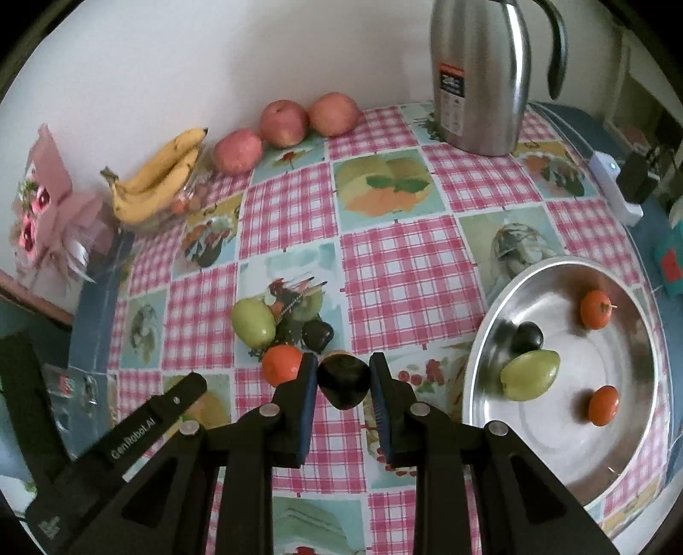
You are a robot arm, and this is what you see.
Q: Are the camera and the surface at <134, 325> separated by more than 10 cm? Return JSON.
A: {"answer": true}
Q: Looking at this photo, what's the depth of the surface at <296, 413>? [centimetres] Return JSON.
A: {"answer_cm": 8.0}
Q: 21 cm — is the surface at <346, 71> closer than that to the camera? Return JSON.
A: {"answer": false}
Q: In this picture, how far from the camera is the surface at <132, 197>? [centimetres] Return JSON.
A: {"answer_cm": 32.1}
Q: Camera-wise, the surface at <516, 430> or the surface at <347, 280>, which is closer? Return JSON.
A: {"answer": "surface at <516, 430>"}
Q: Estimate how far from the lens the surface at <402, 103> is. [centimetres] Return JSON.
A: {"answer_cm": 33.9}
